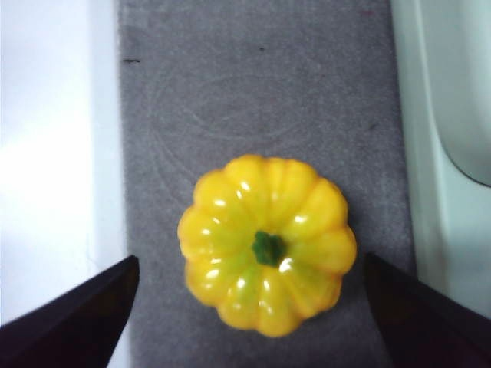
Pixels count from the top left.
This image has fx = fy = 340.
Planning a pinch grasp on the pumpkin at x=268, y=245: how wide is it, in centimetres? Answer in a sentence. The true width of the pumpkin at x=268, y=245 is 7.2 centimetres.
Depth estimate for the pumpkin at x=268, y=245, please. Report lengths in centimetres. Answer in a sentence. Relative to the camera, the pumpkin at x=268, y=245 sits at a depth of 13.7 centimetres.
